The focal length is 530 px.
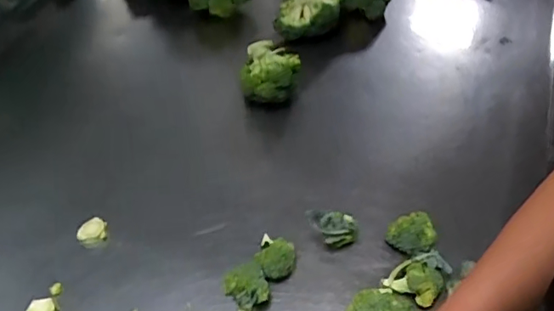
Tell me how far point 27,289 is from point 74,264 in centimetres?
7.0

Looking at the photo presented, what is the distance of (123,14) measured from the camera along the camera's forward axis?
1.247m

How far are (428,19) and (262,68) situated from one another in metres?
0.489

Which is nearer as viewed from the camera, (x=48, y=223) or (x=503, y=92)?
(x=48, y=223)

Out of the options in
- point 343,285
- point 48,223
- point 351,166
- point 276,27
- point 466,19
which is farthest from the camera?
point 466,19

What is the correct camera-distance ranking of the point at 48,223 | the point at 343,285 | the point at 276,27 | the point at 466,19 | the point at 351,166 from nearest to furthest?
the point at 343,285 → the point at 48,223 → the point at 351,166 → the point at 276,27 → the point at 466,19

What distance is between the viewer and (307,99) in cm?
92.2

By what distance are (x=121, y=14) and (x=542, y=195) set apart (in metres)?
1.057

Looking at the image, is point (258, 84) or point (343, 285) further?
point (258, 84)

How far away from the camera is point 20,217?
80.1cm

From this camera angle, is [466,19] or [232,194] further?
[466,19]

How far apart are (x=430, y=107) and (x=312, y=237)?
36.9cm

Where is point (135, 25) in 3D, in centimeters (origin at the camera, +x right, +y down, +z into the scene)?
(-31.8, -29.3, 118.7)

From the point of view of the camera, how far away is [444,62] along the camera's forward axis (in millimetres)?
1100

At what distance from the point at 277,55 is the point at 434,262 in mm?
447

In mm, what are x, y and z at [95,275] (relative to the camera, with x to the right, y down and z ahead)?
(-258, 171, 752)

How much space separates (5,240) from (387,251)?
0.552 meters

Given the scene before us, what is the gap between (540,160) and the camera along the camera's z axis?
85.5cm

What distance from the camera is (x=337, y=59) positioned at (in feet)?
3.383

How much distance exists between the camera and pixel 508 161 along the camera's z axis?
0.861 metres

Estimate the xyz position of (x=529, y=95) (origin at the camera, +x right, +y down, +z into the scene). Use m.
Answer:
(0.443, -0.105, 0.925)

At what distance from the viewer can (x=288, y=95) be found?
932 mm

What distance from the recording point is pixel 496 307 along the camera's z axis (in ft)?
1.433
